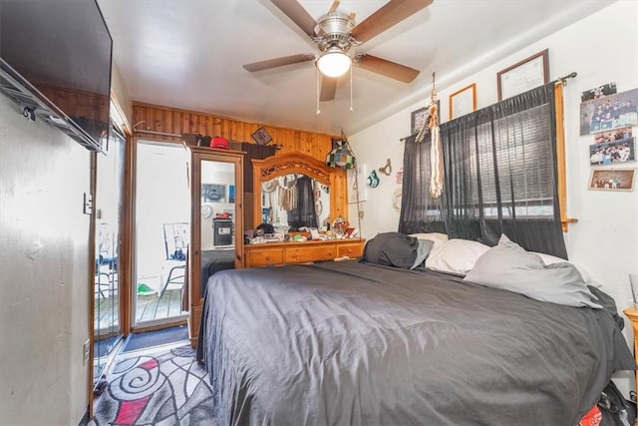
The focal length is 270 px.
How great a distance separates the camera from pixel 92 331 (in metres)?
1.62

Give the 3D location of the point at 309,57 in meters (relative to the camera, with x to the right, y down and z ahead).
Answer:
(-0.06, -0.98, 1.73)

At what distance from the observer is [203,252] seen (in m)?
2.73

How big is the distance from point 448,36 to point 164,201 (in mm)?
3393

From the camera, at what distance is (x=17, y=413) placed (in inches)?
35.7

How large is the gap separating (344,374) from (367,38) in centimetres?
168

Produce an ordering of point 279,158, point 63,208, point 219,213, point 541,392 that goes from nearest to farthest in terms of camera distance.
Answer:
point 541,392
point 63,208
point 219,213
point 279,158

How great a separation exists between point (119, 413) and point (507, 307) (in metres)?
2.24

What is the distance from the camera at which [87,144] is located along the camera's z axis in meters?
1.35

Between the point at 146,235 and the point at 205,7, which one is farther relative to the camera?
the point at 146,235

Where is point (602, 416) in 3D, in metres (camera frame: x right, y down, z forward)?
(1.43, 1.02, 1.38)

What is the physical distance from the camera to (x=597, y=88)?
1653 mm

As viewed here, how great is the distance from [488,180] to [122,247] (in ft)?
11.4

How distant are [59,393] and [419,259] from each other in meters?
2.32

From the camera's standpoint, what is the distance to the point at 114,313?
2500 mm

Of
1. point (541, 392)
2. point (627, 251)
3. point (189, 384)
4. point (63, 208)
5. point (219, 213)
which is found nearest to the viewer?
point (541, 392)

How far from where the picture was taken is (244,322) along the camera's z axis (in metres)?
1.17

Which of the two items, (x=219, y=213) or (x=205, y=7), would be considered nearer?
(x=205, y=7)

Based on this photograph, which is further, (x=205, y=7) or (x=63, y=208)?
(x=205, y=7)

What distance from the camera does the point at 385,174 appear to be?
11.1ft

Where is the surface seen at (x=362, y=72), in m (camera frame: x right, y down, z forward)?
(0.38, -1.24, 2.43)

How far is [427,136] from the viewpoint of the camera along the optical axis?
272cm

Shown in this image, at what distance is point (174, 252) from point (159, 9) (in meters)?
2.86
